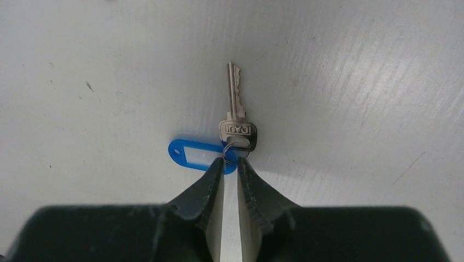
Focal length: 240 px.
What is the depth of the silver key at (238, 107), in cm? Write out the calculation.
Actual size ≈ 4.8 cm
Edge pixels: (238, 67), (238, 149)
Size in the image = 149 - 67 = 82 px
Depth = focal length · actual size / size in the image = 240 · 4.8 / 82 = 14.0 cm
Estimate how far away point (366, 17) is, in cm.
10.7
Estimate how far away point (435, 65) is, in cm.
10.7
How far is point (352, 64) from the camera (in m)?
0.116
